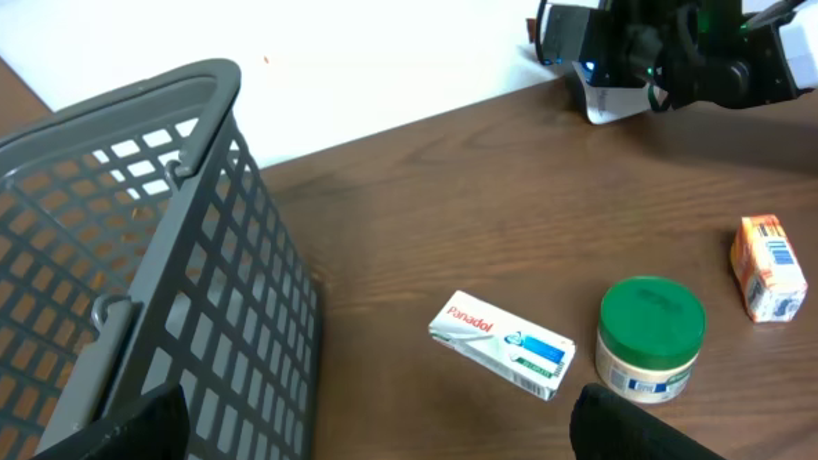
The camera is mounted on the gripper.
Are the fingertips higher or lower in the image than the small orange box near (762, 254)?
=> Lower.
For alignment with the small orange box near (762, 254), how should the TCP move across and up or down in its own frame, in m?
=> Right 0.301 metres, down 0.086 metres.
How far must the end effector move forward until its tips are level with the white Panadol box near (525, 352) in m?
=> About 0.229 metres.
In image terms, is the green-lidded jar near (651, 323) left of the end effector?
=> No.
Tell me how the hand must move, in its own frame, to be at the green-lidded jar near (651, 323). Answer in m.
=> Right 0.187 metres, down 0.110 metres, forward 0.183 metres.
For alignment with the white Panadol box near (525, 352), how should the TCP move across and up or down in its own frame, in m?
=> Right 0.122 metres, down 0.172 metres.
